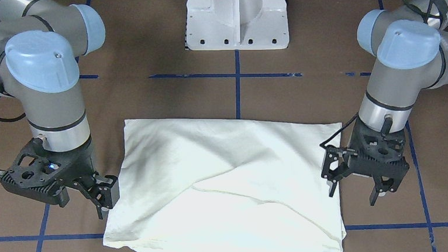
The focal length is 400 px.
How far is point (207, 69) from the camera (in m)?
1.008
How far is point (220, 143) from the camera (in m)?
0.904
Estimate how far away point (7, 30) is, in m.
0.539
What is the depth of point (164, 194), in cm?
84.7
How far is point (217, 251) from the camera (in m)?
0.807
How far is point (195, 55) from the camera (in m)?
1.017
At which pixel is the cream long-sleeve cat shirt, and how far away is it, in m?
(198, 195), 0.831 m
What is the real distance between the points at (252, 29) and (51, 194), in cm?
68.1
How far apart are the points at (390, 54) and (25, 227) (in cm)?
75.8
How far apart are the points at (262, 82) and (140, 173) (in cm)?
36.9
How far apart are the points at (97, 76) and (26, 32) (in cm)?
49.0
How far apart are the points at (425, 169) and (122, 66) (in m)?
0.762
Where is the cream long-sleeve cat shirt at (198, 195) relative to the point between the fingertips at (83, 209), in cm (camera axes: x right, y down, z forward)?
19.0, -2.1, 10.0
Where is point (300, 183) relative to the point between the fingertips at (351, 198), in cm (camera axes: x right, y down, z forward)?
-8.7, -2.9, 9.6
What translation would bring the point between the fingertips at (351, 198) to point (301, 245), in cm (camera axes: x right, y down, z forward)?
-9.0, 9.6, 4.5
